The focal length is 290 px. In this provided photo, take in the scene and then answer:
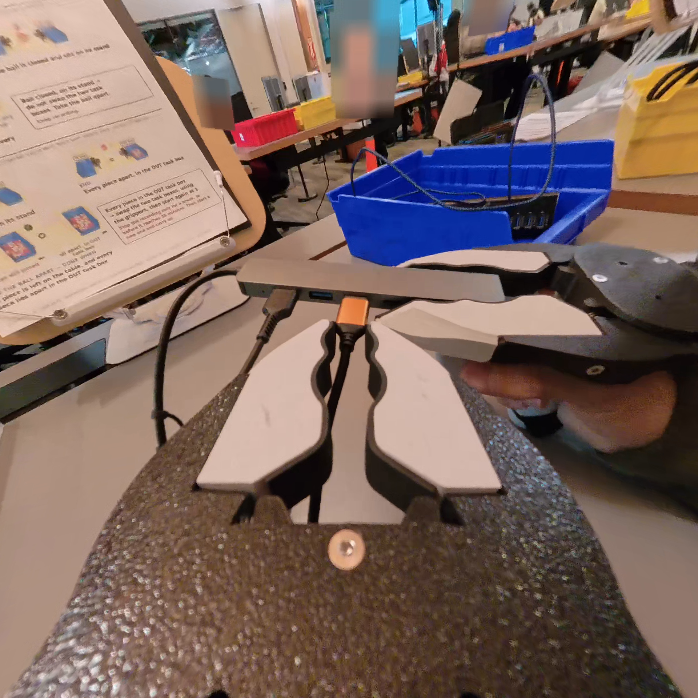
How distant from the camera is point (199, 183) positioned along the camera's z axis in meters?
0.371

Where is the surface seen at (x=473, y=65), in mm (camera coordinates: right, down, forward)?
(1051, -2398, 2478)

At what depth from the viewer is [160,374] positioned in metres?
0.160

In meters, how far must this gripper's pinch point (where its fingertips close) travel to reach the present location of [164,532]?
0.105

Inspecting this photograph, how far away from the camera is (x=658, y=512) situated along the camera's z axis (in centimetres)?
16.6

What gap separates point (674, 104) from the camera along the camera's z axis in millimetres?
369

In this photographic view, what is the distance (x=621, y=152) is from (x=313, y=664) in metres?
0.675

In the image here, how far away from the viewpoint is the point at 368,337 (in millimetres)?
118

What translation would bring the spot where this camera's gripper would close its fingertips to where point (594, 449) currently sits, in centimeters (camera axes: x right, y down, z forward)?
(15.0, 7.2, 3.5)

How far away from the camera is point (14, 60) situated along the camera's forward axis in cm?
30.0

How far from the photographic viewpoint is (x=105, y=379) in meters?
0.394

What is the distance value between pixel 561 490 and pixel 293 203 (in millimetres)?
3907

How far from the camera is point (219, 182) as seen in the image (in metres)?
0.372

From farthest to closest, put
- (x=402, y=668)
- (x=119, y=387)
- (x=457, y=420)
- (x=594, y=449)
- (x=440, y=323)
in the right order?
(x=119, y=387) → (x=594, y=449) → (x=440, y=323) → (x=457, y=420) → (x=402, y=668)

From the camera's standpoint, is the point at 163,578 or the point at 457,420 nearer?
the point at 163,578

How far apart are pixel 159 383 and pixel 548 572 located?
0.175m

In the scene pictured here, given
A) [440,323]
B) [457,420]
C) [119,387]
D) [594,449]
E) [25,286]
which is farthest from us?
[119,387]

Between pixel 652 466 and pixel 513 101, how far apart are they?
157.16 inches

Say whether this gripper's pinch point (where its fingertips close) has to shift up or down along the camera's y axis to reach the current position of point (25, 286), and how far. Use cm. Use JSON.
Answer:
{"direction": "up", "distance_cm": 5.4}

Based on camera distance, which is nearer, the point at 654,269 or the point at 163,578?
the point at 163,578

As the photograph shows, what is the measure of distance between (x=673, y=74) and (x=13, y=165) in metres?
0.769

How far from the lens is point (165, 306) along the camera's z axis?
1.616ft

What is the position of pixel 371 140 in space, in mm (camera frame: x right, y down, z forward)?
(232, -2127, 2992)

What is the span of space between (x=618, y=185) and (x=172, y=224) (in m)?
0.621

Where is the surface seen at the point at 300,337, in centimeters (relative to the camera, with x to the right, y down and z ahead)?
(-1.9, -0.4, 11.3)

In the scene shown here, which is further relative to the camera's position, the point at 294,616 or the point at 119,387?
the point at 119,387

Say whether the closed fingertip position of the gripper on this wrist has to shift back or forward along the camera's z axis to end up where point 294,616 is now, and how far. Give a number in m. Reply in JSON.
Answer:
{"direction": "back", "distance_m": 0.101}
